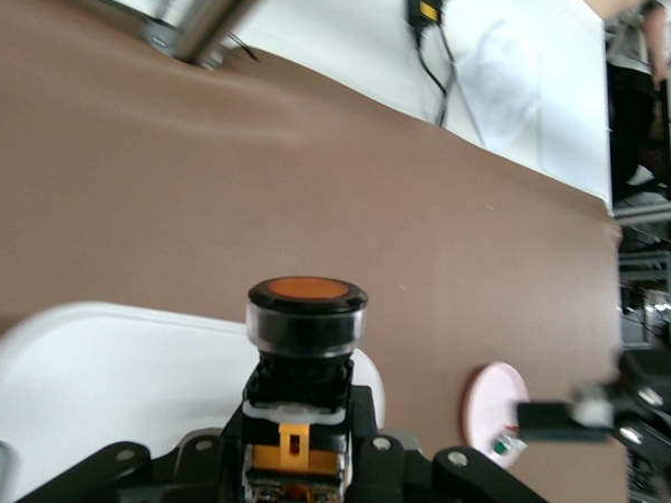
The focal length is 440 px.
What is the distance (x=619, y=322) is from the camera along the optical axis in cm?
118.5

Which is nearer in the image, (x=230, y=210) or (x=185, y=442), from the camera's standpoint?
(x=185, y=442)

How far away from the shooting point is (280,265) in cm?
55.3

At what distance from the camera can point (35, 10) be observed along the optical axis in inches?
16.37

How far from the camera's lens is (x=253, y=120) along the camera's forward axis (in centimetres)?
54.9

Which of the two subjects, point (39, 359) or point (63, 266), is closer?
point (39, 359)

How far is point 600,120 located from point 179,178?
3.987 ft

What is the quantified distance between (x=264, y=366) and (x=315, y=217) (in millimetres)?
474

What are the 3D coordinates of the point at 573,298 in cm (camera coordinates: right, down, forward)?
(56.5, 11.3, 102.9)

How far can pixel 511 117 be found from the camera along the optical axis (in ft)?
3.043

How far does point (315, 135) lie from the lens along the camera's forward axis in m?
0.606

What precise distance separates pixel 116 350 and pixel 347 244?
376 mm

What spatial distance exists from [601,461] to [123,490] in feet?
4.165

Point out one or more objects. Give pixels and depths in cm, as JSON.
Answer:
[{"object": "box", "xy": [106, 369], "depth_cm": 28.7}, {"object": "switch", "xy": [306, 313], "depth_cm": 11.5}]

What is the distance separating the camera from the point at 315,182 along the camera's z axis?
0.598m

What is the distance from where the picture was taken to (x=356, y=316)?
12.1cm

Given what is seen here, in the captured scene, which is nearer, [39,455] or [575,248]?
[39,455]

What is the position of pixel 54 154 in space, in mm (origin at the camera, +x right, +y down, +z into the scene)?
(-267, -92, 413)
